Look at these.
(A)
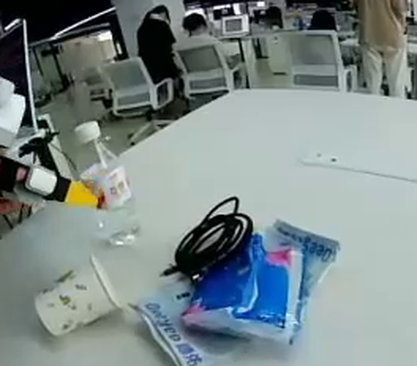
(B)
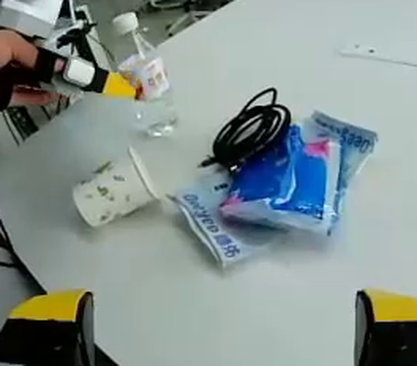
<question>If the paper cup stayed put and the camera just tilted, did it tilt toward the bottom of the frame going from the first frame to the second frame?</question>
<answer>Yes.</answer>
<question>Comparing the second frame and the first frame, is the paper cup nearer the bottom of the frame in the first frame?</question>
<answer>Yes.</answer>
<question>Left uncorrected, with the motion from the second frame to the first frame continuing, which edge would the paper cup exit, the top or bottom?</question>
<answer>Bottom.</answer>
